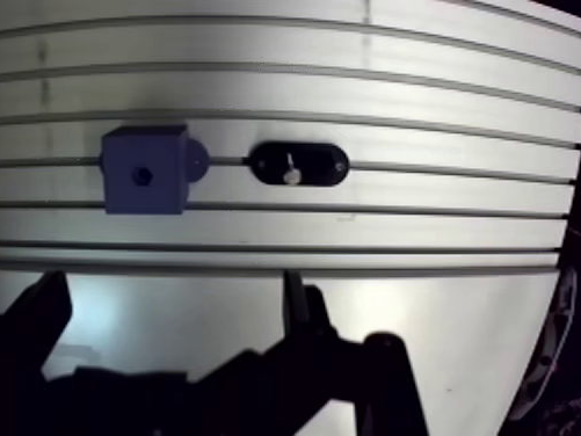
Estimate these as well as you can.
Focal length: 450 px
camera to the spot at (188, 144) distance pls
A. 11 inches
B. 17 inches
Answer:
B.
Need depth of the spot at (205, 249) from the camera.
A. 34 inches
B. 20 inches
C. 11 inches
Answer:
B.
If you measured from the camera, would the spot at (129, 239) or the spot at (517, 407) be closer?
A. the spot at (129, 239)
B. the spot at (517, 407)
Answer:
A.
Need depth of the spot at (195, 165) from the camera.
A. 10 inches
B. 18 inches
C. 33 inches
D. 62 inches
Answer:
B.
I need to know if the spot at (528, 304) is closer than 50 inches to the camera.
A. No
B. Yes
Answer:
B.
